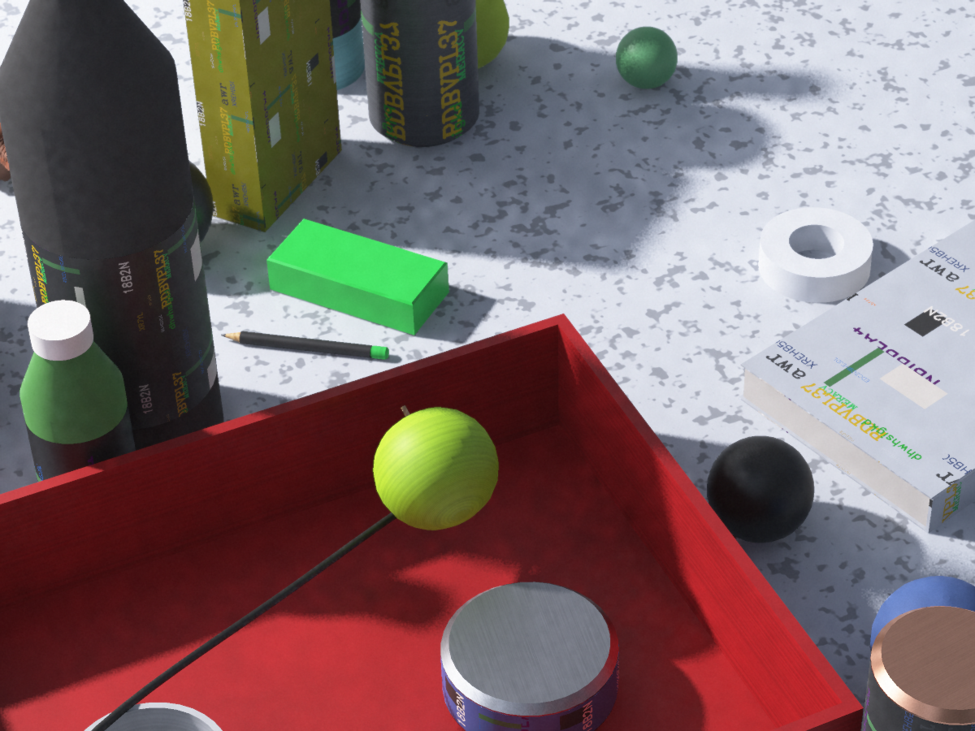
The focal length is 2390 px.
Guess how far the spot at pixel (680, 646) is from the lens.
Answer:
1.18 m.
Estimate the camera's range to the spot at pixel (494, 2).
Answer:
1.53 m.
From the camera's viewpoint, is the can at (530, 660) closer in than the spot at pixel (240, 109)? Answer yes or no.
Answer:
Yes.
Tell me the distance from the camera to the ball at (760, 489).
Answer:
1.19 m.
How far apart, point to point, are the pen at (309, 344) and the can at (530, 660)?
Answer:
0.29 m.
